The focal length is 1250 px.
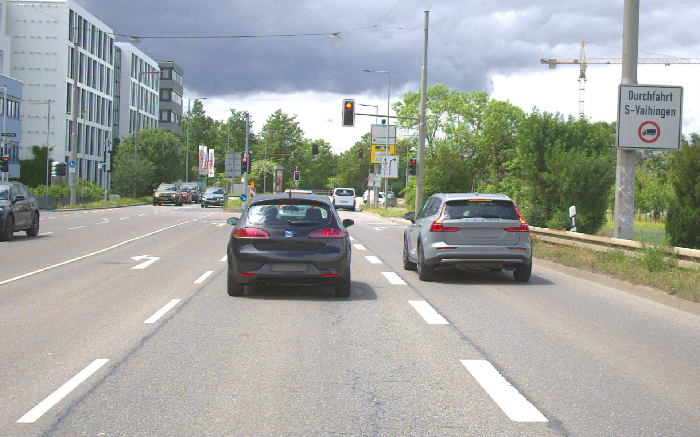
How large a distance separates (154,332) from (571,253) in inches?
525

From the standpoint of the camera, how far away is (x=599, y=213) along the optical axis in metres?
28.7

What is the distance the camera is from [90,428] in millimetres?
7959

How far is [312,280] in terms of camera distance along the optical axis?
53.9 feet

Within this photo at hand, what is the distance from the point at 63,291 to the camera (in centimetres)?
1831

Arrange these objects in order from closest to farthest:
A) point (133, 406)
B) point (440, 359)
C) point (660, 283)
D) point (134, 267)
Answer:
point (133, 406)
point (440, 359)
point (660, 283)
point (134, 267)

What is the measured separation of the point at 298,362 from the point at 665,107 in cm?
1478

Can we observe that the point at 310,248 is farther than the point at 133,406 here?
Yes

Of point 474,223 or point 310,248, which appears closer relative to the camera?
point 310,248

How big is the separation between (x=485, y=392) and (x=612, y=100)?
51.5 feet

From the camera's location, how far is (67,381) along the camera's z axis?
989cm

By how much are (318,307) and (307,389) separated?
6.65 metres

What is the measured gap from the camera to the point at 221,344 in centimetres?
1227

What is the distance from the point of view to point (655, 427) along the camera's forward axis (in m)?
8.19

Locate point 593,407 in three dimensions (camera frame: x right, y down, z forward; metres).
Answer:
(1.77, 1.38, 8.97)

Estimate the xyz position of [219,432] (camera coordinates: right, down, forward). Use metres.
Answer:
(-0.80, 1.36, 7.82)

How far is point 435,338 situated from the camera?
13.0 m

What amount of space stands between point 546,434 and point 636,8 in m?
17.6

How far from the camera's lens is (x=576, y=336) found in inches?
528

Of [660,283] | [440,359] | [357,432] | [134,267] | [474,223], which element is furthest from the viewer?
[134,267]

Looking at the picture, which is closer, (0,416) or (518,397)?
(0,416)

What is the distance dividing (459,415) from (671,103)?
1658 cm

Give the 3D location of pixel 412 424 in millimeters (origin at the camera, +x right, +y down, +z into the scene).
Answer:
(430, 1378, 8233)
